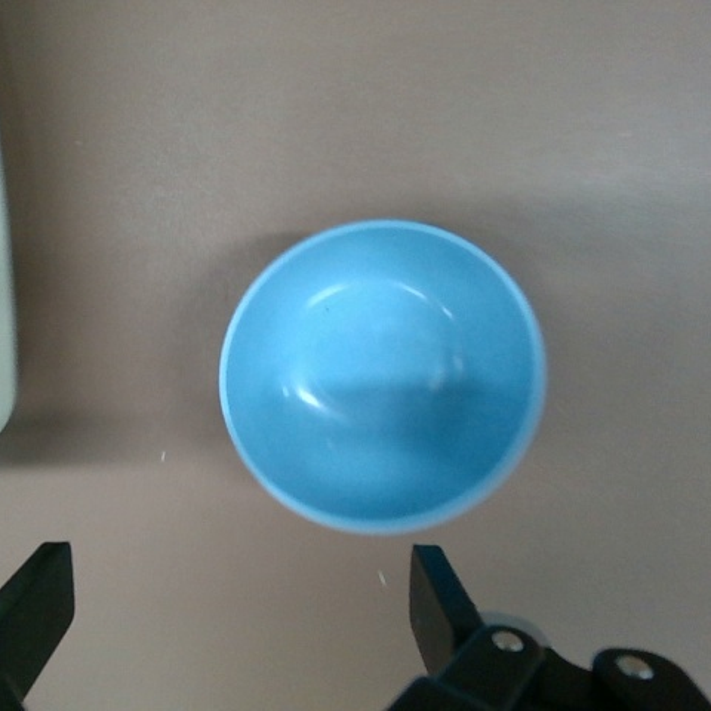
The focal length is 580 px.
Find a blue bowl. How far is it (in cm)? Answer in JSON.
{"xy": [382, 362], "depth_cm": 26.3}
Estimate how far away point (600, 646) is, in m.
0.30
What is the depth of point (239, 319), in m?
0.24
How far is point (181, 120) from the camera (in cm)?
26.1
